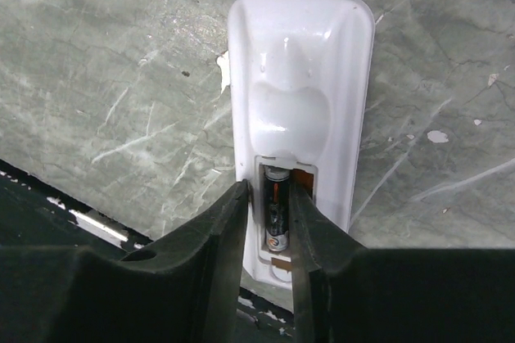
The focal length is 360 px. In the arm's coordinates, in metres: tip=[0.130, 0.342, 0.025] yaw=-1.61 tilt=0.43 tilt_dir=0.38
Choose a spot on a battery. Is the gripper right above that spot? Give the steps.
Battery: pixel (275, 187)
Going straight down, the gripper lands at: (266, 189)
Gap right in the image ≈ 0.005 m
Gap up in the image ≈ 0.005 m
Image right, in the arm's axes = (cos(yaw), sin(yaw)) = (cos(-1.61), sin(-1.61)) = (-0.039, -0.999)
Image up, in the arm's axes = (-sin(yaw), cos(yaw)) = (0.999, -0.039)
Move = gap right × image right + gap up × image up = 0.005 × (-0.039, -0.999) + 0.005 × (0.999, -0.039) = (0.005, -0.005) m
Target = tip + move = (0.130, 0.342) + (0.005, -0.005) = (0.135, 0.337) m
Distance to move = √(0.005² + (-0.005)²) = 0.007 m
Lined up (within 0.02 m)? 0.007 < 0.02, so yes
